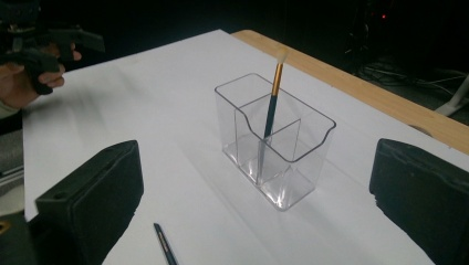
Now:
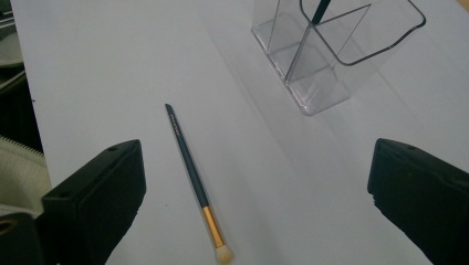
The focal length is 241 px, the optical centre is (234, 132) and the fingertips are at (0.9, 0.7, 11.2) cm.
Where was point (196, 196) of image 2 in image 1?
out of view
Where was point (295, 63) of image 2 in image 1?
[261, 169]
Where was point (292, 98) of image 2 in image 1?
[266, 199]
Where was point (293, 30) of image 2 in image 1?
[255, 144]
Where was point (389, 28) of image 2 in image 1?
[318, 130]
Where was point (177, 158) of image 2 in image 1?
out of view
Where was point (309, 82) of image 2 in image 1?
[277, 182]
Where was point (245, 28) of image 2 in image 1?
[216, 149]
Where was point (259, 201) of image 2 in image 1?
out of view
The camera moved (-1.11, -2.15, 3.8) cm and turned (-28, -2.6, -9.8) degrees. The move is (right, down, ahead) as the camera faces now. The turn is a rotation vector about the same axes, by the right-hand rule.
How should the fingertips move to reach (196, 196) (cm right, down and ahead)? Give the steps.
Match in image 1: out of view, so can't triangulate
Depth by eye ≈ 21.5 cm
Right of the camera = (x - centre x) × depth / focal length = (196 - 234) × 21.5 / 241 = -3.4 cm
Down from the camera = (y - centre y) × depth / focal length = (196 - 132) × 21.5 / 241 = 5.7 cm
From the fingertips = (right, down, depth) - fingertips = (-3.4, 5.7, 21.5) - (0.9, 0.7, 11.2) = (-4.3, 5.0, 10.3) cm
If I closed now, would that point be between the fingertips? no
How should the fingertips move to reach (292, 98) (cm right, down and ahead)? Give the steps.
Match in image 1: (266, 199)
Lens distortion: small
With the camera's turn undone = (266, 199) rotated by (28, 2.6, 9.8) degrees = (275, 85)
Disparity in x = 275 - 292 = -17 px
Pixels from centre = 275 - 234 = 41 px
Depth = (focal length × move right - pixels from centre × move ahead) / disparity = (241 × (-1.11) - 41 × 3.8) / (-17) = (-267.51 - 155.8) / (-17) = -423.31 / (-17) = 24.9 cm
Right of the camera = (x - centre x) × depth / focal length = (292 - 234) × 24.9 / 241 = 6.0 cm
Down from the camera = (y - centre y) × depth / focal length = (98 - 132) × 24.9 / 241 = -3.5 cm
From the fingertips = (right, down, depth) - fingertips = (6.0, -3.5, 24.9) - (0.9, 0.7, 11.2) = (5.1, -4.2, 13.7) cm
If I closed now, would that point be between the fingertips? no
